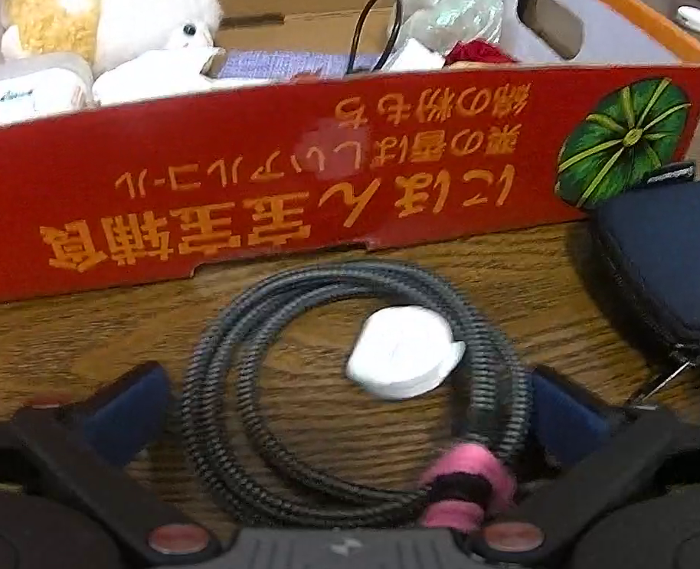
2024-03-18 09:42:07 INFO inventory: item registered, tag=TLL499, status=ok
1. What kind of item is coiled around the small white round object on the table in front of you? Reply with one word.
Cable
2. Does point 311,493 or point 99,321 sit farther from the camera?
Point 99,321 is more distant.
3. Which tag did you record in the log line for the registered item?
The tag is TLL499.
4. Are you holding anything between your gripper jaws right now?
No, my jaws are open and aren't gripping anything.
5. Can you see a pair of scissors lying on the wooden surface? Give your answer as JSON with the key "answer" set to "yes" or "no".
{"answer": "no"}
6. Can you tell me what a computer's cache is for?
A cache keeps frequently used data close at hand so that it can be accessed faster.
